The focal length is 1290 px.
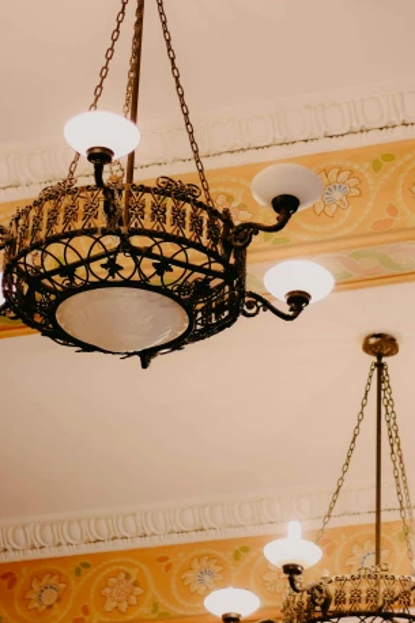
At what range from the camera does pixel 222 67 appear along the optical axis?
4.46 m

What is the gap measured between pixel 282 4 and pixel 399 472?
2777mm

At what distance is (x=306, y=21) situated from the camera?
428 centimetres

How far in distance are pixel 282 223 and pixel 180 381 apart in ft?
7.85

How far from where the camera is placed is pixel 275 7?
167 inches

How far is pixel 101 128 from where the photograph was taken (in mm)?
2988

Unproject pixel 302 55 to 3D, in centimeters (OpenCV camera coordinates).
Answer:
(33, -88, 442)

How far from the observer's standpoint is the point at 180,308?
3411 millimetres

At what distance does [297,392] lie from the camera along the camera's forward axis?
18.8 ft

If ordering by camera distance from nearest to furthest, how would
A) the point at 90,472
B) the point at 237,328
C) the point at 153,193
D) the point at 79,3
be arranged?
the point at 153,193, the point at 79,3, the point at 237,328, the point at 90,472

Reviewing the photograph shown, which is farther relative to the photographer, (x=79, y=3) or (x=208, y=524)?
(x=208, y=524)

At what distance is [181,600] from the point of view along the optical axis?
659 centimetres

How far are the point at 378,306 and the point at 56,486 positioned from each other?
2098mm

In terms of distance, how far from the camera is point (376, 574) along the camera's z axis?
4.84 meters

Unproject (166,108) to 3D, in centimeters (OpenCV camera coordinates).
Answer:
(-15, -73, 462)

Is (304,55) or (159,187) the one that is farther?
(304,55)

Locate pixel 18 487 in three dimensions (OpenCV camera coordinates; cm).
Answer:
(-95, 88, 649)

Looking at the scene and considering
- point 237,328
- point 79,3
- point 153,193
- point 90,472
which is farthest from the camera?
point 90,472

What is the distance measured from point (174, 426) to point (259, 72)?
2044mm

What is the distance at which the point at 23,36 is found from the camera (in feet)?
14.2

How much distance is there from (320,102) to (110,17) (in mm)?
832

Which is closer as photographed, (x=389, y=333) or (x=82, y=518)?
(x=389, y=333)

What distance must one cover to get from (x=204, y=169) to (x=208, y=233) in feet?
4.48
